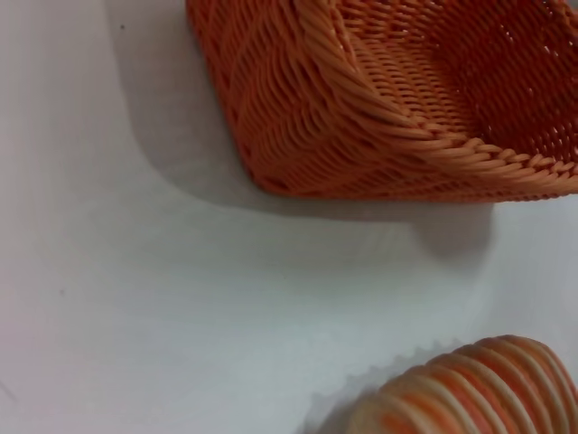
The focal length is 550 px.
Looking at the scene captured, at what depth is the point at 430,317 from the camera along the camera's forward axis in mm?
297

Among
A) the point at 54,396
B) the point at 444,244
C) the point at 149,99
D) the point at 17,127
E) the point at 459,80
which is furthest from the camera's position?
the point at 459,80

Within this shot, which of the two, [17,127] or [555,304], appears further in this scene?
[555,304]

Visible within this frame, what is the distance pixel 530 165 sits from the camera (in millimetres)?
235

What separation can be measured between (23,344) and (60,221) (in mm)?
49

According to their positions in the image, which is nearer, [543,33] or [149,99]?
[149,99]

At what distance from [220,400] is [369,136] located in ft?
0.370

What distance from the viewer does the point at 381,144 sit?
19.5 cm

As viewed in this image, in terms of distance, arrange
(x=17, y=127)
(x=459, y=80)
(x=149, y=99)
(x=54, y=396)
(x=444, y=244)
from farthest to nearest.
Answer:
1. (x=459, y=80)
2. (x=444, y=244)
3. (x=149, y=99)
4. (x=17, y=127)
5. (x=54, y=396)

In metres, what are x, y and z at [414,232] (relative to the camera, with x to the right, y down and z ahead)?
(0.078, 0.008, 0.328)

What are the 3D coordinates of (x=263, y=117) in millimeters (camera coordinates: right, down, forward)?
(-8, -43, 235)

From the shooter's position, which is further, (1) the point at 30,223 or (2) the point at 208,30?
(2) the point at 208,30

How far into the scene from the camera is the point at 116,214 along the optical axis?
225 mm

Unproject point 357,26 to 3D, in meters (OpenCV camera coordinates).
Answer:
(0.052, -0.136, 0.391)

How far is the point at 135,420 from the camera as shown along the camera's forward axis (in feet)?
0.624

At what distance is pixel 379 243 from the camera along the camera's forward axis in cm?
30.5

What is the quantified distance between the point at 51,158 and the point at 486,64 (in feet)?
1.085

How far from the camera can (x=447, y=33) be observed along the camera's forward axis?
0.429 metres

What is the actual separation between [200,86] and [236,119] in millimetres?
42

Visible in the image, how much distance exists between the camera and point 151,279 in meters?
0.219

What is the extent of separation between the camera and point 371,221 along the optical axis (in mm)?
312

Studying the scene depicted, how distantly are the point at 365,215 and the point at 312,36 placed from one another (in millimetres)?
139

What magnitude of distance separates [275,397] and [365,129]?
112mm
